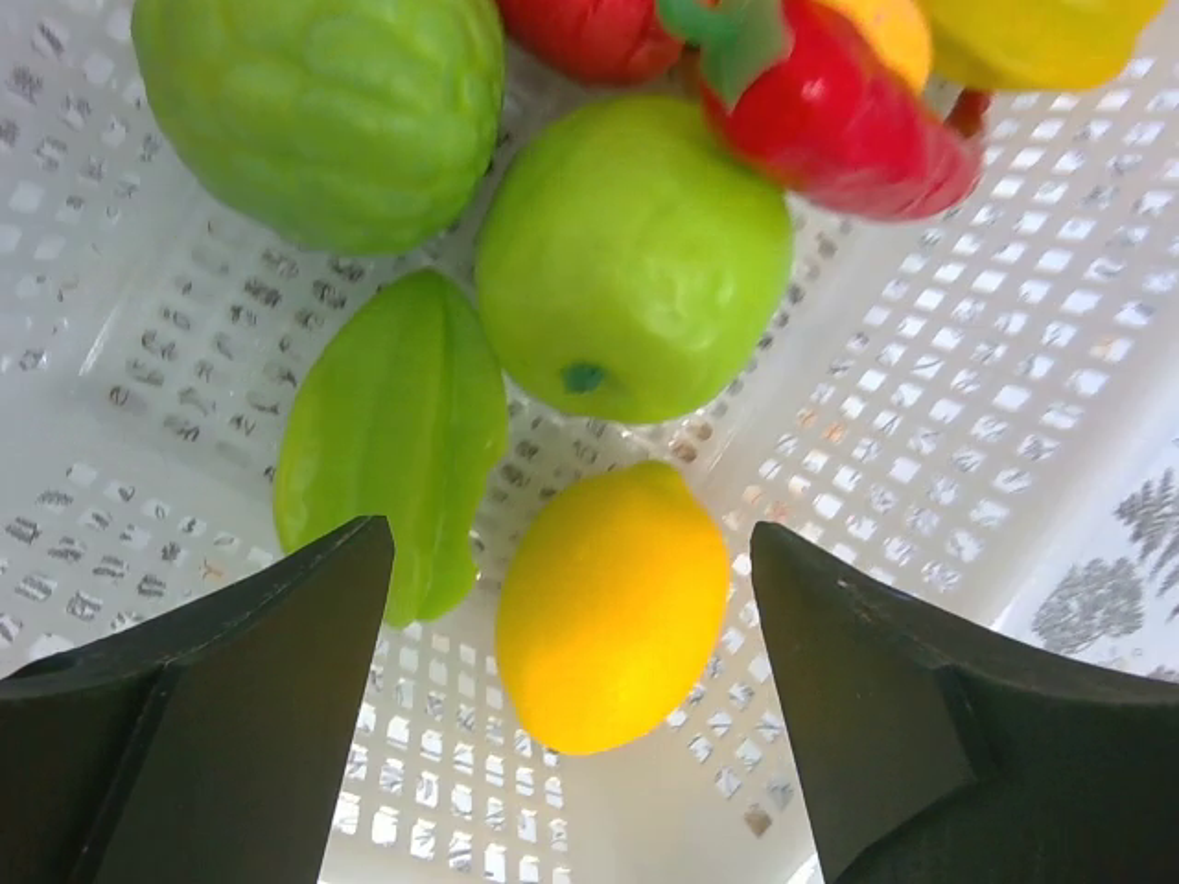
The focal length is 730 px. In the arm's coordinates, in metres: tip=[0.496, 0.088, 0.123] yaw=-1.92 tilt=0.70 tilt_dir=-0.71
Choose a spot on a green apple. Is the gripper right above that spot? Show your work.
Green apple: pixel (632, 262)
Going straight down, the gripper lands at: (490, 439)
Error right in the image ≈ 0.018 m
Error up in the image ≈ 0.055 m
Image right, in the arm's axes = (cos(yaw), sin(yaw)) = (cos(-1.92), sin(-1.92)) = (-0.342, -0.940)
Image up, in the arm's axes = (-sin(yaw), cos(yaw)) = (0.940, -0.342)
Move = error right * image right + error up * image up = 0.018 * (-0.342, -0.940) + 0.055 * (0.940, -0.342) = (0.046, -0.036) m
New position = tip + move = (0.496, 0.088) + (0.046, -0.036) = (0.542, 0.052) m
Length of the move = sqrt(0.046^2 + (-0.036)^2) = 0.058 m
Lined up (within 0.02 m)? 0.058 >= 0.02, so no
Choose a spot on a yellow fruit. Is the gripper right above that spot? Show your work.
Yellow fruit: pixel (616, 588)
Going straight down, the gripper lands at: (490, 439)
Error right in the image ≈ 0.024 m
Error up in the image ≈ -0.030 m
Image right, in the arm's axes = (cos(yaw), sin(yaw)) = (cos(-1.92), sin(-1.92)) = (-0.342, -0.940)
Image up, in the arm's axes = (-sin(yaw), cos(yaw)) = (0.940, -0.342)
Move = error right * image right + error up * image up = 0.024 * (-0.342, -0.940) + (-0.030) * (0.940, -0.342) = (-0.036, -0.012) m
New position = tip + move = (0.496, 0.088) + (-0.036, -0.012) = (0.460, 0.076) m
Length of the move = sqrt((-0.036)^2 + (-0.012)^2) = 0.038 m
Lined up (within 0.02 m)? 0.038 >= 0.02, so no
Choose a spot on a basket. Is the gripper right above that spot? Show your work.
Basket: pixel (951, 404)
Going straight down, the gripper lands at: (490, 439)
Error right in the image ≈ 0.132 m
Error up in the image ≈ 0.015 m
Image right, in the arm's axes = (cos(yaw), sin(yaw)) = (cos(-1.92), sin(-1.92)) = (-0.342, -0.940)
Image up, in the arm's axes = (-sin(yaw), cos(yaw)) = (0.940, -0.342)
Move = error right * image right + error up * image up = 0.132 * (-0.342, -0.940) + 0.015 * (0.940, -0.342) = (-0.031, -0.129) m
New position = tip + move = (0.496, 0.088) + (-0.031, -0.129) = (0.465, -0.041) m
Length of the move = sqrt((-0.031)^2 + (-0.129)^2) = 0.133 m
Lined up (within 0.02 m)? 0.133 >= 0.02, so no
